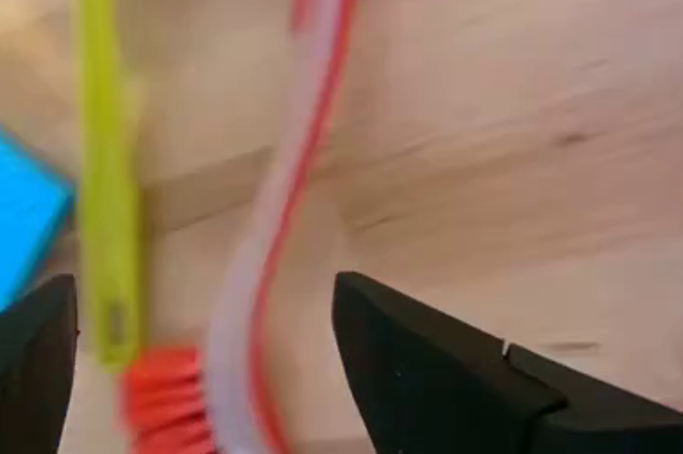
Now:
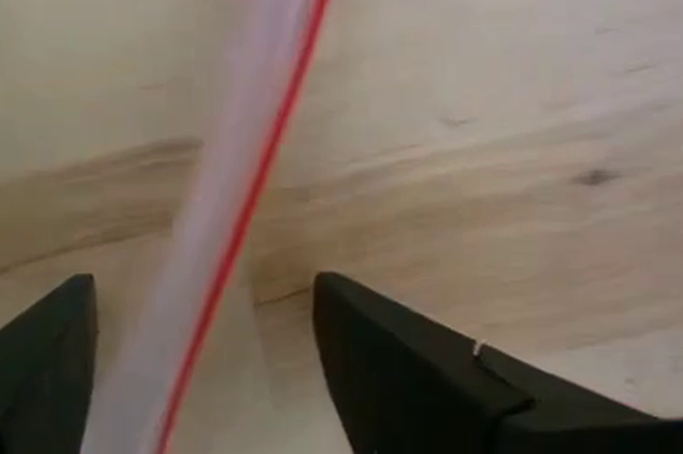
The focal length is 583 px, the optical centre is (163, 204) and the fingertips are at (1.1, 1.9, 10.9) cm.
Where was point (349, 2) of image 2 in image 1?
[388, 47]
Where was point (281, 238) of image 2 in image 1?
[360, 190]
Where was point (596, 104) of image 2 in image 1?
[564, 92]
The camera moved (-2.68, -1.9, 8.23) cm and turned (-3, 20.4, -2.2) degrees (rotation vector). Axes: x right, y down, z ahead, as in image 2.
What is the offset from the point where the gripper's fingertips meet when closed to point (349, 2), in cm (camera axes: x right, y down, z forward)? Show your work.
In image 1: (388, 47)
Lens distortion: small
Corrected for the turn = (388, 47) rotated by (3, -20.4, 2.2) degrees = (178, 30)
Shift in x = 178 − 349 = -171 px
Pixels from centre = 178 − 163 = 15 px
Depth = (focal length × move right − pixels from centre × move ahead) ÷ shift = (583 × (-2.68) − 15 × 8.23) ÷ (-171) = (-1562.44 − 123.45) ÷ (-171) = -1685.89 ÷ (-171) = 9.9 cm
Right of the camera = (x − centre x) × depth ÷ focal length = (349 − 163) × 9.9 ÷ 583 = 3.2 cm
Down from the camera = (y − centre y) × depth ÷ focal length = (2 − 204) × 9.9 ÷ 583 = -3.4 cm
From the fingertips = (right, down, depth) − fingertips = (3.2, -3.4, 9.9) − (1.1, 1.9, 10.9) = (2.1, -5.3, -1.0) cm
Between the fingers? no
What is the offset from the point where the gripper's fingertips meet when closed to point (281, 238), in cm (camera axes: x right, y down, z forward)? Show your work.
In image 1: (360, 190)
Lens distortion: small
Corrected for the turn = (360, 190) rotated by (3, -20.4, 2.2) degrees = (147, 164)
Shift in x = 147 − 281 = -134 px
Pixels from centre = 147 − 163 = -16 px
Depth = (focal length × move right − pixels from centre × move ahead) ÷ shift = (583 × (-2.68) − (-16) × 8.23) ÷ (-134) = (-1562.44 − (-131.68)) ÷ (-134) = -1430.76 ÷ (-134) = 10.7 cm
Right of the camera = (x − centre x) × depth ÷ focal length = (281 − 163) × 10.7 ÷ 583 = 2.2 cm
Down from the camera = (y − centre y) × depth ÷ focal length = (238 − 204) × 10.7 ÷ 583 = 0.6 cm
From the fingertips = (right, down, depth) − fingertips = (2.2, 0.6, 10.7) − (1.1, 1.9, 10.9) = (1.1, -1.3, -0.2) cm
Between the fingers? maybe
